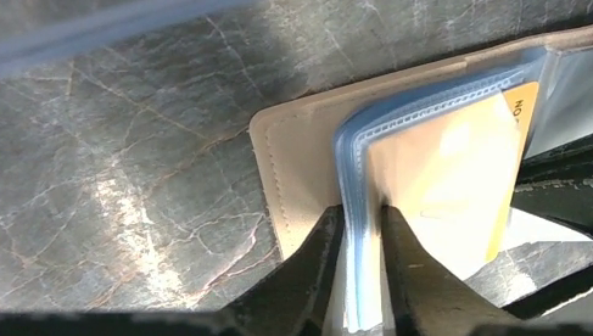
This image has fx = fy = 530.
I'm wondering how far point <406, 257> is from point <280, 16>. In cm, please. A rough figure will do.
6 cm.

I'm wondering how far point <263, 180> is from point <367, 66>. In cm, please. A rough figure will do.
4 cm.

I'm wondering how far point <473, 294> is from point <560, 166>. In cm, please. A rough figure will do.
9 cm.

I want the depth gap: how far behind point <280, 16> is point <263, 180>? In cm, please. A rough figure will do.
3 cm.

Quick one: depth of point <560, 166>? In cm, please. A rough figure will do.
15 cm.

